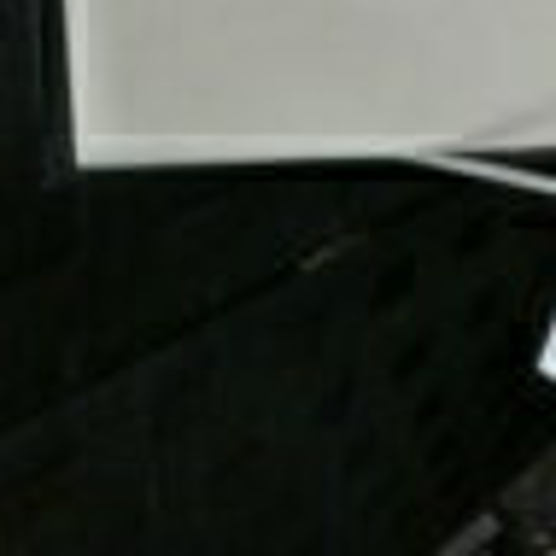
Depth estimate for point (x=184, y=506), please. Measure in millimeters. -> 452
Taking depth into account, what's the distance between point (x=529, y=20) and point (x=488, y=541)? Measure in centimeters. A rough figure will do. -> 154
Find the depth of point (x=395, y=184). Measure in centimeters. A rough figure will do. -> 45
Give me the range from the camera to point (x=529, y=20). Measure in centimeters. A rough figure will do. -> 20
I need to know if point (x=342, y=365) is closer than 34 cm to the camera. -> no
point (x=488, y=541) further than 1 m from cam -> yes
